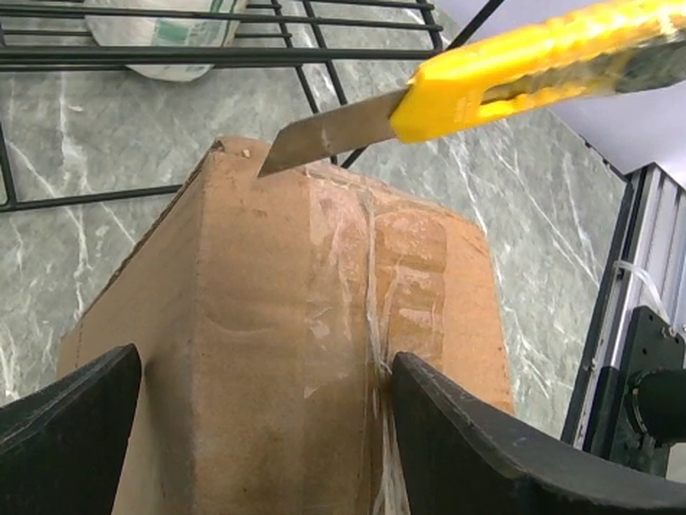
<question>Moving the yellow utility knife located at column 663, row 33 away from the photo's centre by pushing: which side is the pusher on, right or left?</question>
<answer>left</answer>
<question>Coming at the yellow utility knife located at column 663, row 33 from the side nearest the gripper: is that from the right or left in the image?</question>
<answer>left</answer>
